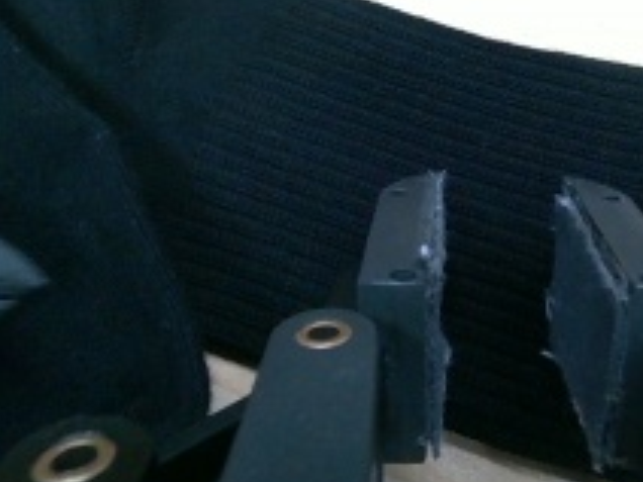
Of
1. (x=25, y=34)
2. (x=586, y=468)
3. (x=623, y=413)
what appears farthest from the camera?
(x=25, y=34)

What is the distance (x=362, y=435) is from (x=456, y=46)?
9.4 centimetres

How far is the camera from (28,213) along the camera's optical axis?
107 millimetres

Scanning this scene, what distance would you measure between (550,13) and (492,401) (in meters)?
0.081

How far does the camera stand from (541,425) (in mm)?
99

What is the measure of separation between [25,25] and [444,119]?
0.245ft

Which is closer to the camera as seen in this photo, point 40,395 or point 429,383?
point 429,383

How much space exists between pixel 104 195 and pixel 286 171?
27 millimetres

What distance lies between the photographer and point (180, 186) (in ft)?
0.357

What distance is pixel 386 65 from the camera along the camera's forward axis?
0.126 meters

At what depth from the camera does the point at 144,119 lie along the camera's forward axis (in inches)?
4.52

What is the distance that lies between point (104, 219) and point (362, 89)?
51mm

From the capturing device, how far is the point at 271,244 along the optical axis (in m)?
0.103

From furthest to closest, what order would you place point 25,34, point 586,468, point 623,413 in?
point 25,34 > point 586,468 > point 623,413

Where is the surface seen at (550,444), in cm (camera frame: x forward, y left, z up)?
(9.8, -3.5, -3.1)

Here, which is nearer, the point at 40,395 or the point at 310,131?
the point at 40,395

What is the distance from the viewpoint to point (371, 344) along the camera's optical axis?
0.062 meters

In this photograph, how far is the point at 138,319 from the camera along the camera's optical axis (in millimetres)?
101

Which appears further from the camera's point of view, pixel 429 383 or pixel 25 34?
pixel 25 34

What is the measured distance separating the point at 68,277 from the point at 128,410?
0.071 ft

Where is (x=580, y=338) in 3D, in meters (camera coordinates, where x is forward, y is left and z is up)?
(0.079, -0.033, -0.012)

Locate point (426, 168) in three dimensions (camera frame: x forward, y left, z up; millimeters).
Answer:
(113, -18, 13)

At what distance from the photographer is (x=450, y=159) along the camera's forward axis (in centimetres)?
11.4
